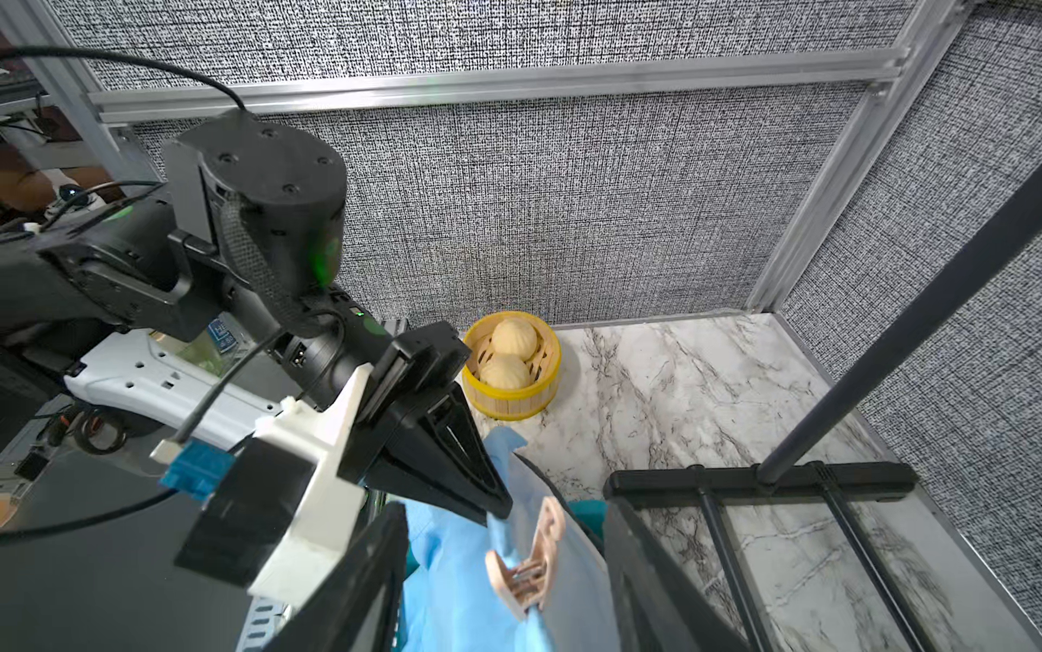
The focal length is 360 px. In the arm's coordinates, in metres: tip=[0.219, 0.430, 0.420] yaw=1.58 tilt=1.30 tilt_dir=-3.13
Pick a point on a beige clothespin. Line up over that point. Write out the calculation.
Beige clothespin: at (529, 564)
Where the gripper would land: (510, 607)
Gap right in the image ≈ 0.009 m
Gap up in the image ≈ 0.015 m
Image right, in the arm's axes = (cos(yaw), sin(yaw)) = (cos(1.58), sin(1.58)) = (-0.009, 1.000)
Image up, in the arm's axes = (-sin(yaw), cos(yaw)) = (-1.000, -0.009)
Move = gap right × image right + gap up × image up = 0.009 × (-0.009, 1.000) + 0.015 × (-1.000, -0.009) = (-0.015, 0.009) m
Goal = tip + move = (0.219, 0.430) + (-0.015, 0.009) = (0.204, 0.439) m
Distance to move = √((-0.015)² + 0.009²) = 0.017 m
Lined up before the move (within 0.02 m)? 0.017 < 0.02, so yes
